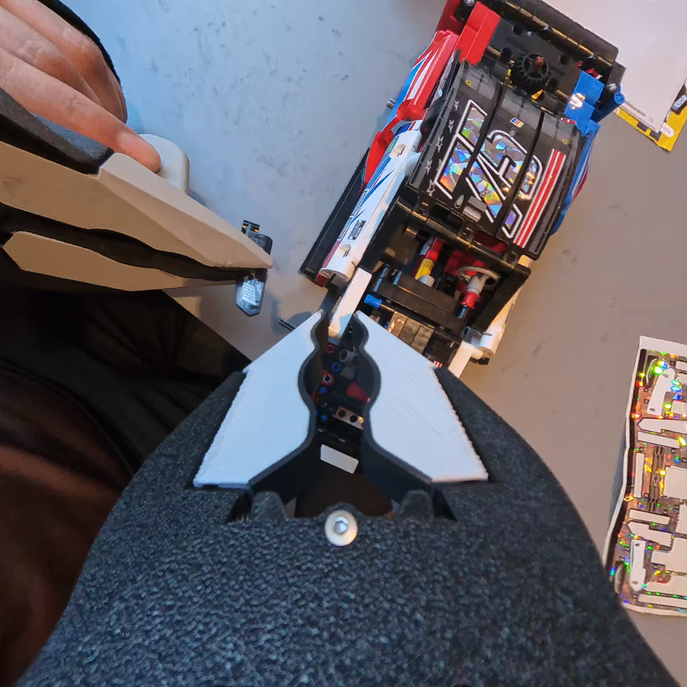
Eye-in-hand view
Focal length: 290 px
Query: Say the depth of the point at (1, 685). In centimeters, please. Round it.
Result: Approx. 15 cm.
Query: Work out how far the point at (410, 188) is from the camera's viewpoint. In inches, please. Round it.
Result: Approx. 5 in.
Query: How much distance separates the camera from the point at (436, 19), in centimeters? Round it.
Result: Approx. 21 cm.
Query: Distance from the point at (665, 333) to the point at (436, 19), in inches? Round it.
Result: Approx. 12 in.
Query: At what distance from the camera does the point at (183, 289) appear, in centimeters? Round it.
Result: Approx. 19 cm.
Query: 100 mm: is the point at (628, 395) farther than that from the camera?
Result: Yes.
